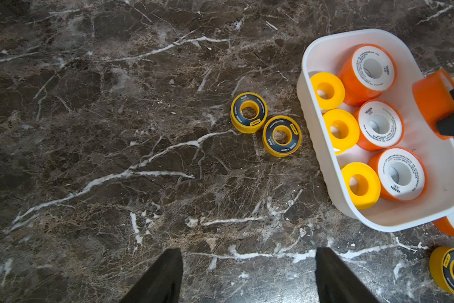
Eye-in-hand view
> Which way, right or left, should the view swing so the shot moves off the yellow tape spool seen at (248,125) and onto the plain yellow spool seen at (359,171)?
Right
> If a robot wrongly reported which side of the yellow tape spool seen at (248,125) the plain yellow spool seen at (359,171) is on, what did it report, left or right?
Left
> Suppose the picture is rotated 360 degrees. Which side of the gripper would the adjacent orange spool seen at (367,73) then be on, left or right?
Right
> If a plan requires the adjacent orange spool seen at (367,73) to be right of the gripper in the camera view, is that requirement met?
Yes
